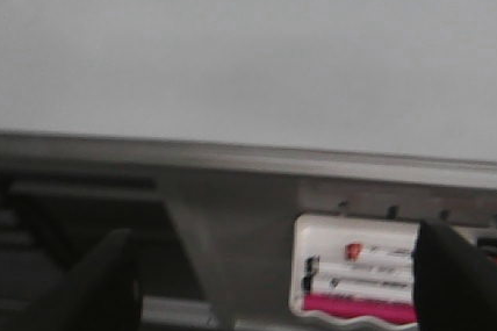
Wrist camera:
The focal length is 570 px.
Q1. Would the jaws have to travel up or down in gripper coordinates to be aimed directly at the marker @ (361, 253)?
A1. down

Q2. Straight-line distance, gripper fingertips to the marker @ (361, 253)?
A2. 36.2 centimetres

